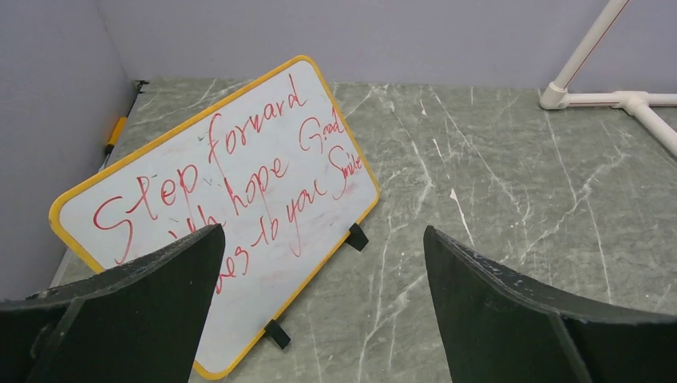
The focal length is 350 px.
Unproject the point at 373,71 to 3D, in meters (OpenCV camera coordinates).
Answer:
(0.069, -0.238, 0.669)

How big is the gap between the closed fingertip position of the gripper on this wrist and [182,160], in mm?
208

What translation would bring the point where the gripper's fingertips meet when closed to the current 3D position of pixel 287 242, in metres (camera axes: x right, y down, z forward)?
(-0.049, 0.035, 0.224)

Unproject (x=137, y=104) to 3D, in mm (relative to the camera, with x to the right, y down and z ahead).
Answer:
(-344, -154, 589)

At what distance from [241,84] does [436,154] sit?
0.37 metres

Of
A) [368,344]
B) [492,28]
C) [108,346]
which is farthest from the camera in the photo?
[492,28]

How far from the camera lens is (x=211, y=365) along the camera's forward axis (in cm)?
31.6

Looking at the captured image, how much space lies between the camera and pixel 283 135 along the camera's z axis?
37.4cm

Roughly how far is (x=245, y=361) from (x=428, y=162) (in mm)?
387

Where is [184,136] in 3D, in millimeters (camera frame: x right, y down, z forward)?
(-136, -51, 306)

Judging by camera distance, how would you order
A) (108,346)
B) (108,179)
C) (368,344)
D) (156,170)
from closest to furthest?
1. (108,346)
2. (108,179)
3. (156,170)
4. (368,344)

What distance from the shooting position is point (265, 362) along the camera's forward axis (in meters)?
0.35

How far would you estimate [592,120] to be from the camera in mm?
671

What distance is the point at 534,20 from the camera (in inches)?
23.96

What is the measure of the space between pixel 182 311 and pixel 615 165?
0.73 meters

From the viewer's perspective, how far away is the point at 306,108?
395 mm

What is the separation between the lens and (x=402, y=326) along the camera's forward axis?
38.8 cm

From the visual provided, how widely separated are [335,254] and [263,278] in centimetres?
11.3

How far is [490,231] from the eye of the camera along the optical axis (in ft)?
1.58

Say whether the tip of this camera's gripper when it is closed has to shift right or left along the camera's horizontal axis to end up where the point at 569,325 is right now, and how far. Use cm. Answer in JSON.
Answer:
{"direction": "right", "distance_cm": 4.4}

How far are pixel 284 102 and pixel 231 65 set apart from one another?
0.33m

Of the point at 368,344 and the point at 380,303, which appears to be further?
the point at 380,303

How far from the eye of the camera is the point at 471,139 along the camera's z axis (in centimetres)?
60.2

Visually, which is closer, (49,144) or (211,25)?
(49,144)

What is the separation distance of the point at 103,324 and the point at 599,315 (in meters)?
0.10

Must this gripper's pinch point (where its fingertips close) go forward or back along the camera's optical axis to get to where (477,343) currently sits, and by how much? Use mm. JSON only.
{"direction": "back", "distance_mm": 57}

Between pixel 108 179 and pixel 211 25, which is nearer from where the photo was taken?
pixel 108 179
